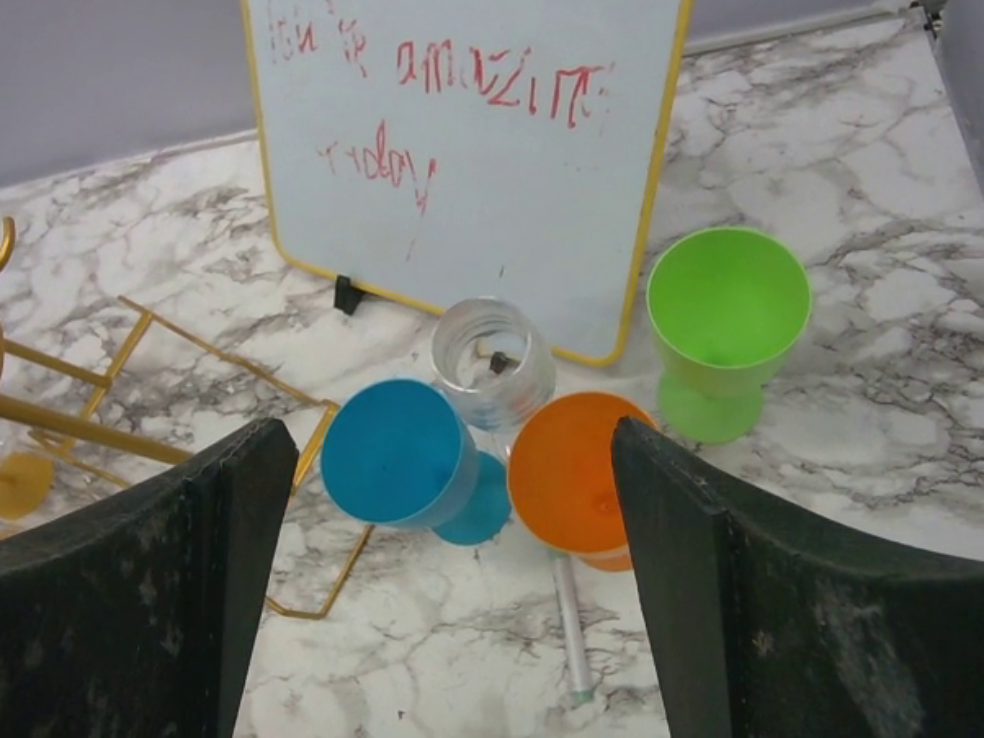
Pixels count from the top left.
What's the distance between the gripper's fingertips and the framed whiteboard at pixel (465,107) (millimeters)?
351
